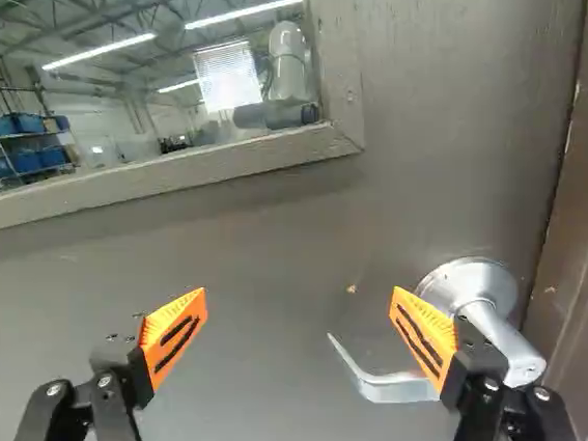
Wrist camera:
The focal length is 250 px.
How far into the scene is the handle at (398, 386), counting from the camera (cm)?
16.3 cm
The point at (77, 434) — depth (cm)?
9.5 cm
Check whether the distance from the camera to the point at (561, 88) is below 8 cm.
No
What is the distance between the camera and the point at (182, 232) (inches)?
7.6 in
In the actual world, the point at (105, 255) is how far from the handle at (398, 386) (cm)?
24.5 cm
